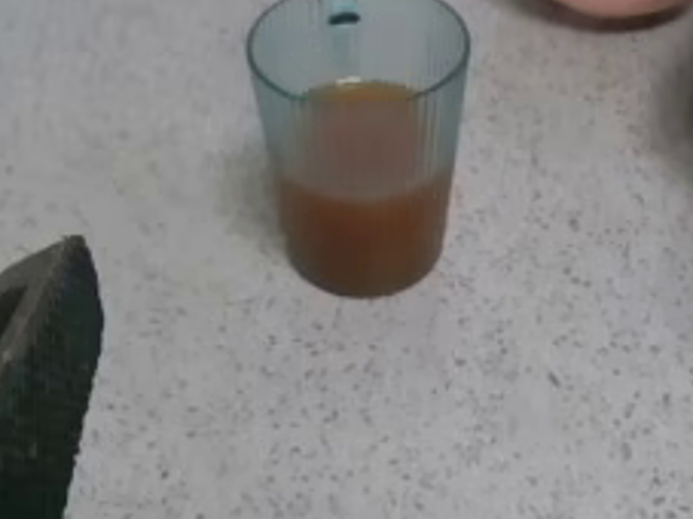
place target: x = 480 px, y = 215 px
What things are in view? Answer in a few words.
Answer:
Glass of brown liquid, speckled countertop, dark gripper finger, part of a pinkish object
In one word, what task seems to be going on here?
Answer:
Grasping
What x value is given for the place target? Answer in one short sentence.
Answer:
The x value given for the place target is 480 px.
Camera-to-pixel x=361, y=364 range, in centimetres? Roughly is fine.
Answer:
about 41 cm
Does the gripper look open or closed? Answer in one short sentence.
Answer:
Only one dark finger is in view at the left edge, so it's hard to tell, but it isn't holding anything that can be seen.
